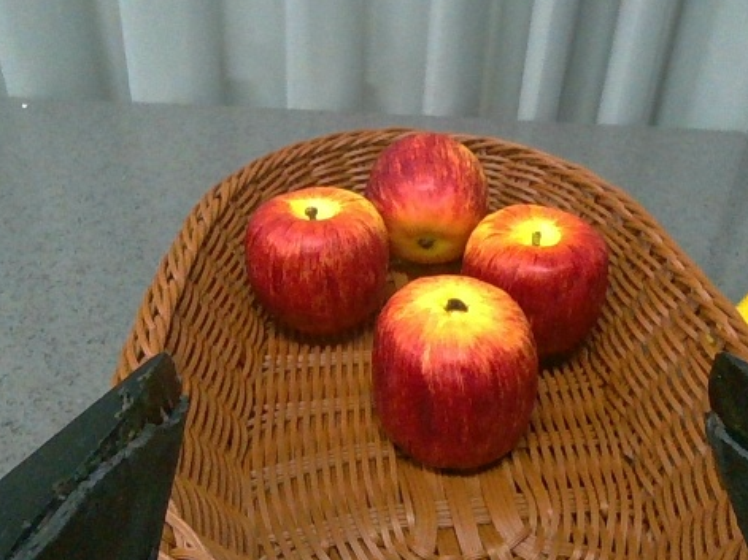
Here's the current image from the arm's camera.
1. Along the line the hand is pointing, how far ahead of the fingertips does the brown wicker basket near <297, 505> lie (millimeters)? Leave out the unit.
77
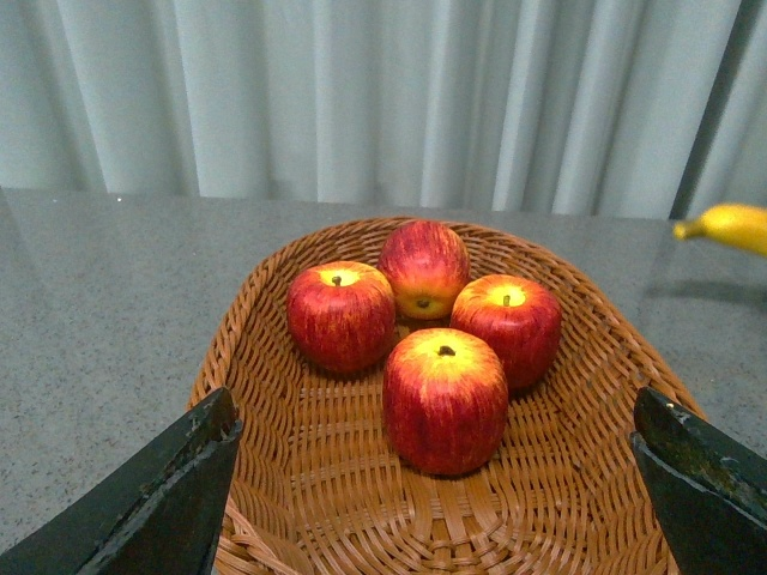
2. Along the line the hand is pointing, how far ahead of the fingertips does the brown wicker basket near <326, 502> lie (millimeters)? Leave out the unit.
77
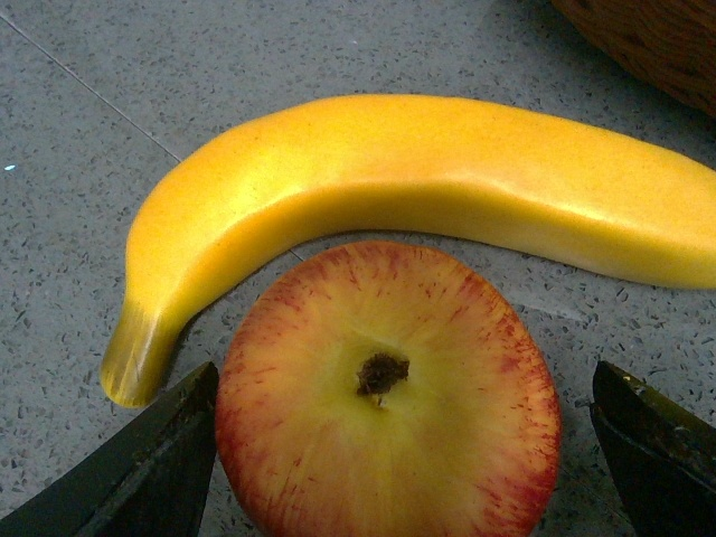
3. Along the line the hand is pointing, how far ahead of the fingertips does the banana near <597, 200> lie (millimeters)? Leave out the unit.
33
